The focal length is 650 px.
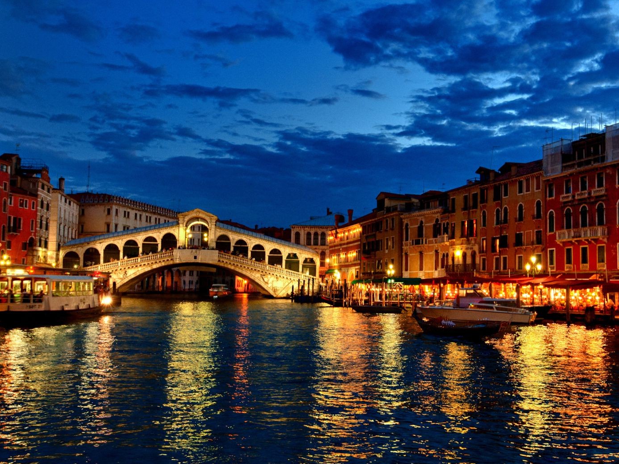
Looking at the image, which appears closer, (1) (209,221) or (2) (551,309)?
(2) (551,309)

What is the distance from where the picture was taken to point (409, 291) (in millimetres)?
56761

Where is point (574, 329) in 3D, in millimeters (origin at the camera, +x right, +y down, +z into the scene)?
(12764, 4689, 30778)

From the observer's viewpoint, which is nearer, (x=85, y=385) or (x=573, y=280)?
(x=85, y=385)

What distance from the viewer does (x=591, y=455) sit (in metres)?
9.64

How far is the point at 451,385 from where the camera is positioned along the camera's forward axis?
50.8 feet

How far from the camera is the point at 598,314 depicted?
108 ft

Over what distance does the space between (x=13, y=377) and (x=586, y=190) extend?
1273 inches

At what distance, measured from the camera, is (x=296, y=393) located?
47.8 feet

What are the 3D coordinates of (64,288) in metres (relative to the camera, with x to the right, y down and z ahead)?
(-12.98, 3.02, 35.66)

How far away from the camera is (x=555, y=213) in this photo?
4050cm

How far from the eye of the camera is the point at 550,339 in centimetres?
2619

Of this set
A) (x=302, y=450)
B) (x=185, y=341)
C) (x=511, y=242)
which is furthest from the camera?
(x=511, y=242)

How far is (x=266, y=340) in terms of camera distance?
2651cm

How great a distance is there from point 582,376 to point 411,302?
3288 centimetres

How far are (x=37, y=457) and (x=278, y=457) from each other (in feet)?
11.6

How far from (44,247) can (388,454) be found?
2462 inches

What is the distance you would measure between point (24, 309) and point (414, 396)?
941 inches

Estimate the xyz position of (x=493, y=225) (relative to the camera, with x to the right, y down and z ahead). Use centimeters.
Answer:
(1340, -44, 4704)

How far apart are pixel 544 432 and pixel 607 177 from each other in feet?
96.3

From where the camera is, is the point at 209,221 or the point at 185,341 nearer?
the point at 185,341

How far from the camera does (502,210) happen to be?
46150 mm

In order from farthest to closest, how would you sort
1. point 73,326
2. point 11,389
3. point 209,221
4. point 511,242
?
point 209,221
point 511,242
point 73,326
point 11,389
